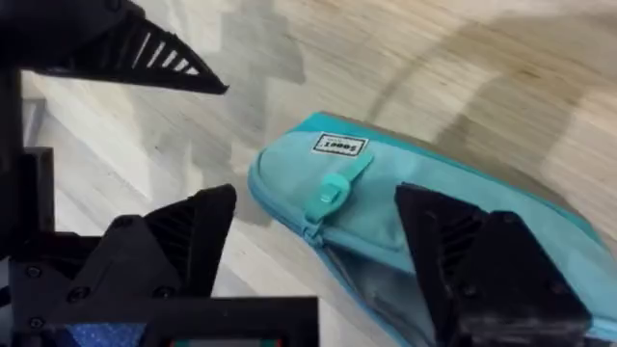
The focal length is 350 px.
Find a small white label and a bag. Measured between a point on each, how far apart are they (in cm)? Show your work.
Small white label: at (333, 144), depth ≈ 23.8 cm
Bag: at (326, 174), depth ≈ 21.7 cm
Offset across the image ≈ 2.1 cm
Depth offset = 23.8 - 21.7 = 2.1 cm
Total distance = √(offset across the image² + depth offset²) = √(2.1² + 2.1²) = 3.0 cm
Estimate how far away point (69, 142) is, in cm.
44.0
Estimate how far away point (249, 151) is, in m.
0.322
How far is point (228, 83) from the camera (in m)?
0.317
